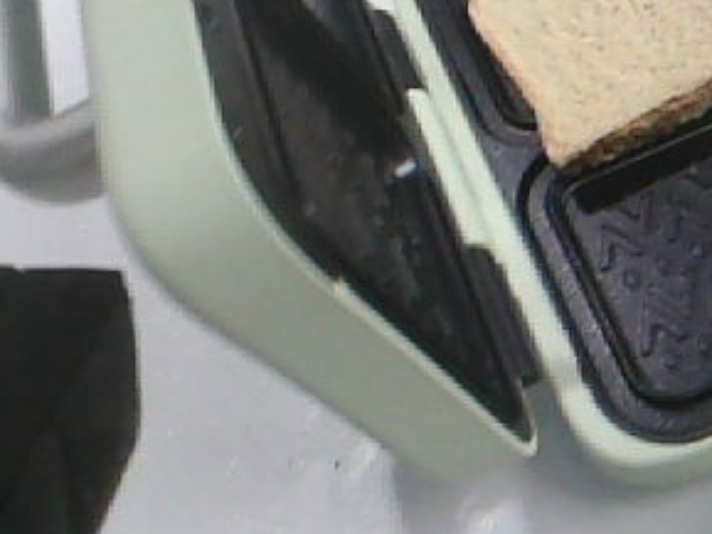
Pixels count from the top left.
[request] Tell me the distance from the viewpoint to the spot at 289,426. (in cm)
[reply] 48.7 cm.
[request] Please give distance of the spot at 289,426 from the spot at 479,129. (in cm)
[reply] 13.7 cm.
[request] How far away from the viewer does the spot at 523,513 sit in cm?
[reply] 43.7 cm.
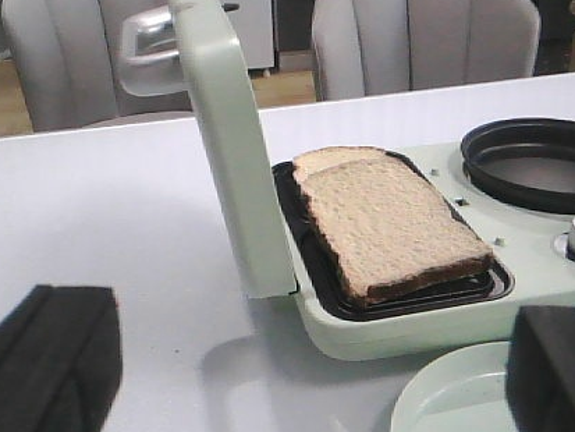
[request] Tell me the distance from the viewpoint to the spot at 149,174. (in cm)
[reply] 77.1 cm.
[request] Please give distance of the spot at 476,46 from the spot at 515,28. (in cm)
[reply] 8.7 cm.
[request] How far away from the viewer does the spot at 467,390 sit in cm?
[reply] 44.9 cm.
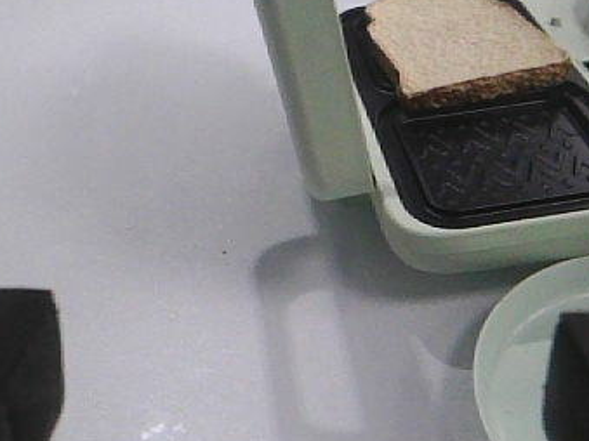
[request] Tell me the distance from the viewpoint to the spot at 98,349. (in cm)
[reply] 46.4 cm.
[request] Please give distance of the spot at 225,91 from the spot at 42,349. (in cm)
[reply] 56.3 cm.
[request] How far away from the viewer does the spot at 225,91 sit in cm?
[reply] 65.2 cm.
